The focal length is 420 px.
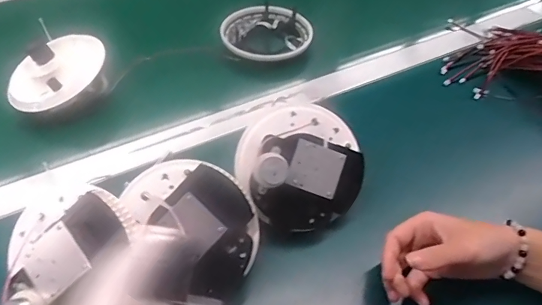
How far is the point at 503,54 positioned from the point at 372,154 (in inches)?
8.83

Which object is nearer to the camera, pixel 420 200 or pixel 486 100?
pixel 486 100

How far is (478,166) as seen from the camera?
61.8 cm

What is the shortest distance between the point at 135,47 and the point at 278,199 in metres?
0.941

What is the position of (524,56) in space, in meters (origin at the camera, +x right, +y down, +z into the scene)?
(0.342, -0.130, 0.578)

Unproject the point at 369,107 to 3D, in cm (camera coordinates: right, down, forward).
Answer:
(13.6, -6.2, 58.9)

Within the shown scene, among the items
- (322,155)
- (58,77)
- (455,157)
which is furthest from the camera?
(455,157)

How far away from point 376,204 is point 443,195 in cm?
10.0

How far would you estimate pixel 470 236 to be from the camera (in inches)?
13.95

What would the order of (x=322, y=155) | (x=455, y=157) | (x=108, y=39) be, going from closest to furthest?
(x=322, y=155), (x=455, y=157), (x=108, y=39)

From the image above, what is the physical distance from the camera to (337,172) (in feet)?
1.308

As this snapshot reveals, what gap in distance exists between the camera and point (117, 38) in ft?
3.789

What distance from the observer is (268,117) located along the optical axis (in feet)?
1.381

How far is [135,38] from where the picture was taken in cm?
116.5

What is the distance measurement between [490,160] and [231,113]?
0.375m

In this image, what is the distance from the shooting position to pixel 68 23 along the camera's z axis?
1.157 m

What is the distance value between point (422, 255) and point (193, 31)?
1.005 metres

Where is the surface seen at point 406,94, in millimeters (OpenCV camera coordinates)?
(183, -78, 573)

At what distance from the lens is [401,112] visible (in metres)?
0.587

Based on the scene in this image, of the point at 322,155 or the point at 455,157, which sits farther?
the point at 455,157

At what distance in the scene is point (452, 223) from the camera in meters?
0.365

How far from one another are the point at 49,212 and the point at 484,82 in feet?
1.789

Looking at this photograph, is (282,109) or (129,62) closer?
(282,109)
